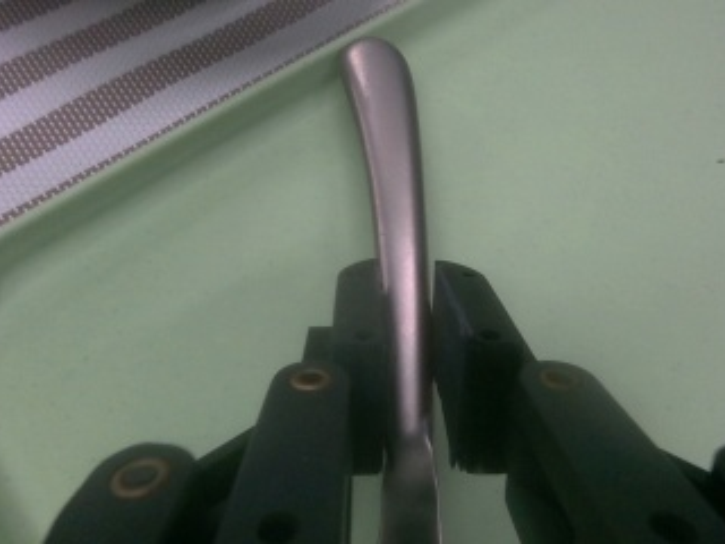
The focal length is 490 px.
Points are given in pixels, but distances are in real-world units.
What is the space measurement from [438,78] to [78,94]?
0.108 m

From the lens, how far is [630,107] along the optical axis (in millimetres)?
156

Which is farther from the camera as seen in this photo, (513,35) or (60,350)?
(513,35)

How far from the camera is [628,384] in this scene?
129mm

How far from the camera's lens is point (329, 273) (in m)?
0.131

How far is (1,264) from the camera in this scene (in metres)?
0.118

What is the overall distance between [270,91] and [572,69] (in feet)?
0.317

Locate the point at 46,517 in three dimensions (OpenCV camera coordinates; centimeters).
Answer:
(-7.1, 5.5, 10.9)

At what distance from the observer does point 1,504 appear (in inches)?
4.16

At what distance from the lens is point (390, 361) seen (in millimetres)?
93

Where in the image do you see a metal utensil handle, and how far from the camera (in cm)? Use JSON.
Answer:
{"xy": [395, 191], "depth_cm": 10.4}

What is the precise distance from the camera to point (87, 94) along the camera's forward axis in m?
0.144

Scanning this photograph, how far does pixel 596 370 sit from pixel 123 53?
0.542 ft

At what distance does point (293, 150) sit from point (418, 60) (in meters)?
0.050

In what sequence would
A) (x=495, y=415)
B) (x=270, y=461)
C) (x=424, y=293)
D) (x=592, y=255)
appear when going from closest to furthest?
(x=270, y=461) → (x=495, y=415) → (x=424, y=293) → (x=592, y=255)

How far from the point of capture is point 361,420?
74 mm

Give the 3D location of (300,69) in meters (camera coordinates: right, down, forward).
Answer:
(-0.017, -0.057, 0.137)

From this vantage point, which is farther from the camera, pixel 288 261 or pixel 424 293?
pixel 288 261
